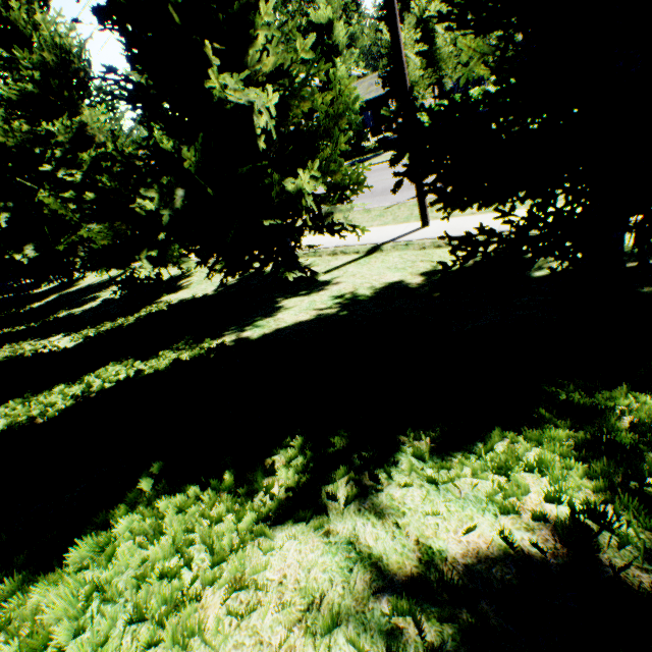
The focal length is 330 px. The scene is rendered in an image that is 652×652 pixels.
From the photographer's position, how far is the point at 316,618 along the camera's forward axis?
1.28m

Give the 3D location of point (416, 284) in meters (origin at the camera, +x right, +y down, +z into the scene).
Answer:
(1.62, -0.74, 5.85)

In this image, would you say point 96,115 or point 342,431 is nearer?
point 342,431

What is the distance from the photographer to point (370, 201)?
1225 cm

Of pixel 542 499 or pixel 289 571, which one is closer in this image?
pixel 289 571

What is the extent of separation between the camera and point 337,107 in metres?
5.71

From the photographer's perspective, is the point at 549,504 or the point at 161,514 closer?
the point at 549,504

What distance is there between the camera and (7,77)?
36.4 feet

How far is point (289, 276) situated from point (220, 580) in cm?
471

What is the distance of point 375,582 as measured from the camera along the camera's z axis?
139 cm

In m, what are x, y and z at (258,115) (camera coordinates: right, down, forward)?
(-1.04, -3.24, 5.02)

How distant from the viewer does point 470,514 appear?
5.44 feet

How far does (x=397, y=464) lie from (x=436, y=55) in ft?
98.3

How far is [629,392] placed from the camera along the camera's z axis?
2.15m

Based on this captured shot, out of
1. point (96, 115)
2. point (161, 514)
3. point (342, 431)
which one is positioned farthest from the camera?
point (96, 115)

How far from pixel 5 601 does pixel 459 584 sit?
2.06 metres

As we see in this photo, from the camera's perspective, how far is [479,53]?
473 cm

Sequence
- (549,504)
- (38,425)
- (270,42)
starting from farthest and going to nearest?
(270,42) > (38,425) > (549,504)

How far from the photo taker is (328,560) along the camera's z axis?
1524 millimetres

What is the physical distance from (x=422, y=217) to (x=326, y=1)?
2421 centimetres

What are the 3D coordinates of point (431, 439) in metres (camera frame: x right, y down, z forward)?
(0.70, 0.75, 2.17)

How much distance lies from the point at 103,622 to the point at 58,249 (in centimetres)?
1373

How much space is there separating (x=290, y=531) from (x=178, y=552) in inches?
24.8
